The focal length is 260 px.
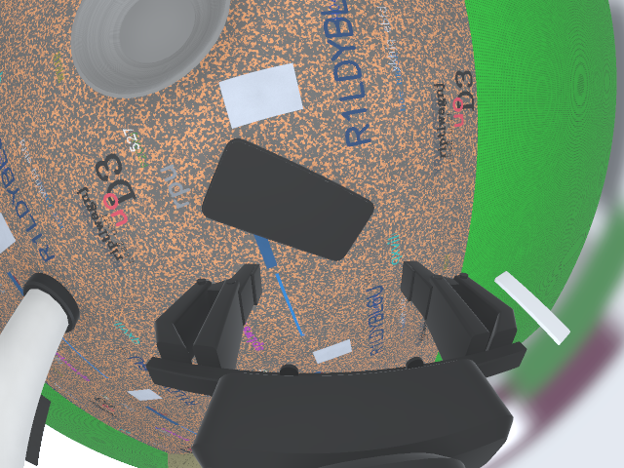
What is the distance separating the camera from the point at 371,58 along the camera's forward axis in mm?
182

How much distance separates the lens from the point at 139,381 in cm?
31.2

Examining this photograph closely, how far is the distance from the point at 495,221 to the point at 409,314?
140.3cm

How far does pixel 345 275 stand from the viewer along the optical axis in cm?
29.6

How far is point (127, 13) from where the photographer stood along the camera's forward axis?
0.106 metres

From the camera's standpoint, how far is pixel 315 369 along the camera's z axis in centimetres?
38.9

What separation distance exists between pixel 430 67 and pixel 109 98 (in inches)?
11.49

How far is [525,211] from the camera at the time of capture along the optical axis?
139.5 centimetres

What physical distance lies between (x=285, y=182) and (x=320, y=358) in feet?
0.962

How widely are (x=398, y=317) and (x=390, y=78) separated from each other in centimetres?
33.3

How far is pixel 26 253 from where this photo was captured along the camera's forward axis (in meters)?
0.165

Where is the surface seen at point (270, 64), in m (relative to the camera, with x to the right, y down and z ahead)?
(-0.032, -0.133, 0.168)

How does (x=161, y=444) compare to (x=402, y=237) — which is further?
(x=161, y=444)

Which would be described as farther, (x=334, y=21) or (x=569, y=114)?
(x=569, y=114)

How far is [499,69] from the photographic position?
0.831 meters

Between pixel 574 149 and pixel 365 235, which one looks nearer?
pixel 365 235

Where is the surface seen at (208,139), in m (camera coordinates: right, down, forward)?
(-0.084, -0.076, 0.185)
